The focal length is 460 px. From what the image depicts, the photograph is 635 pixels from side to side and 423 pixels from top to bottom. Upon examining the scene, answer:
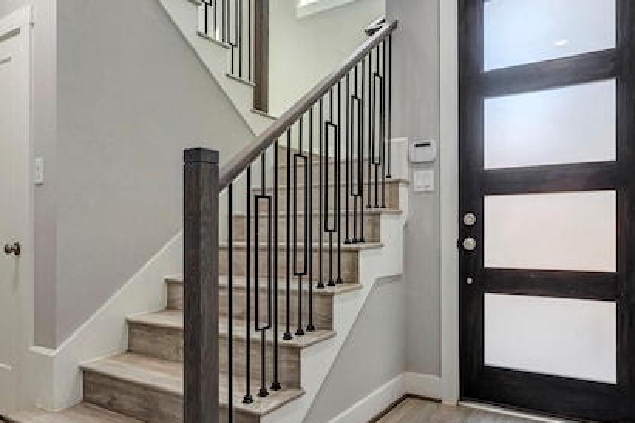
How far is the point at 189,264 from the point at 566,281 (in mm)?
1900

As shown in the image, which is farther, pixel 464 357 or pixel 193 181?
pixel 464 357

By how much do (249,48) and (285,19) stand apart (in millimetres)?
1144

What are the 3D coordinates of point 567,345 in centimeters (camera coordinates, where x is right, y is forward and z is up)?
(128, 231, -69)

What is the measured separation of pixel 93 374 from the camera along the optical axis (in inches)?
85.2

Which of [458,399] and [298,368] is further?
[458,399]

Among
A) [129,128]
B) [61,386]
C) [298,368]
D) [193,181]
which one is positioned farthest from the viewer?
[129,128]

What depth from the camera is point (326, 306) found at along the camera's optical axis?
6.72ft

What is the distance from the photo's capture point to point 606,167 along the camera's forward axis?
7.40 feet

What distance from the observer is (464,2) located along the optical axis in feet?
8.75

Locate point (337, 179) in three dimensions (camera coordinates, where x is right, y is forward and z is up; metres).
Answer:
(0.10, 2.18, 0.15)

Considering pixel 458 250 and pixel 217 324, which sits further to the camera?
pixel 458 250

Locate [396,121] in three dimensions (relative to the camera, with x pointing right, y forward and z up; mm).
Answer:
(489, 2860, 553)

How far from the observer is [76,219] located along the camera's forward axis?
229cm

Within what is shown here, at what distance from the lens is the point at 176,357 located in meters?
2.23

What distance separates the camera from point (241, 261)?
262 cm

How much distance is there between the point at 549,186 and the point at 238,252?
5.63ft

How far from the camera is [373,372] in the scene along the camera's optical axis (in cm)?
236

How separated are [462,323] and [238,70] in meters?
2.40

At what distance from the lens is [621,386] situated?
2.17 meters

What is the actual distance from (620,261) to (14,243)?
3.08 m

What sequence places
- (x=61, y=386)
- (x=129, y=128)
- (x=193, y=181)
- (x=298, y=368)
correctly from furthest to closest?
1. (x=129, y=128)
2. (x=61, y=386)
3. (x=298, y=368)
4. (x=193, y=181)

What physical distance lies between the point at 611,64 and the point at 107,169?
8.49 feet
